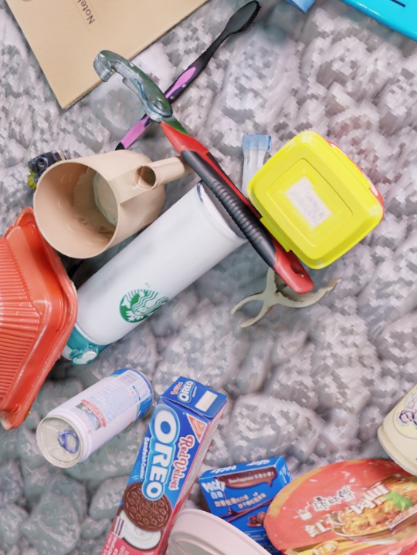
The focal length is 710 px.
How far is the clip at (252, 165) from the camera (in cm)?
61.0
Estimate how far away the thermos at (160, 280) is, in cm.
65.8
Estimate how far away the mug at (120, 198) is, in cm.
62.5
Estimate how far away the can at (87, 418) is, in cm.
67.3
